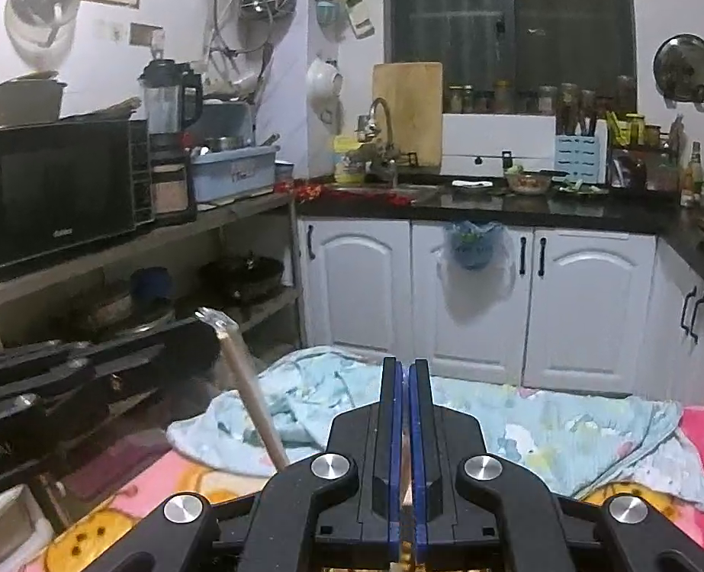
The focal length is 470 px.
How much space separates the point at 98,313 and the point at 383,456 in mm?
1171

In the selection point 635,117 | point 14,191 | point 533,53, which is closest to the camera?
point 14,191

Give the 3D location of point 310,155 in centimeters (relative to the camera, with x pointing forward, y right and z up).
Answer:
(192.3, -18.3, 54.8)

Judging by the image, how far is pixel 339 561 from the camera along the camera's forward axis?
69 mm

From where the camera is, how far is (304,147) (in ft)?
6.21

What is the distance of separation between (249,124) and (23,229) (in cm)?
107.0

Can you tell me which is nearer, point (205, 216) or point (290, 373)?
point (290, 373)

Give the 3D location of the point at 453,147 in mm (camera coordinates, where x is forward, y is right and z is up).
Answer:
(1937, 434, 600)

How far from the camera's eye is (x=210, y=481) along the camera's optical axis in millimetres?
572

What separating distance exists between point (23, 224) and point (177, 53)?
3.318ft

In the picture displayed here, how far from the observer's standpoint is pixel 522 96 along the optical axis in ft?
5.89

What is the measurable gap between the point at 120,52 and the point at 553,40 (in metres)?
1.73

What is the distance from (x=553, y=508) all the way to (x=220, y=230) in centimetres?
186.5

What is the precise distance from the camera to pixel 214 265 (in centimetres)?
170.0

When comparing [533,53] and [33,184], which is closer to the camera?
[33,184]

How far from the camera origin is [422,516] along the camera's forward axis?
7.2 centimetres

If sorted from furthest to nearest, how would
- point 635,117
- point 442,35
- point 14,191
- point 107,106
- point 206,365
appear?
1. point 442,35
2. point 635,117
3. point 107,106
4. point 14,191
5. point 206,365

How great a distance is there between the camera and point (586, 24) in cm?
161.0

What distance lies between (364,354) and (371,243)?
0.43 meters

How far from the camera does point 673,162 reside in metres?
1.48

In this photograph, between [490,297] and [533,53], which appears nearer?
[490,297]

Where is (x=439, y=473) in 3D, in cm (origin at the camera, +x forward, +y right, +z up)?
(8.1, 1.6, -3.5)

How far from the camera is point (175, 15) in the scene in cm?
140.7
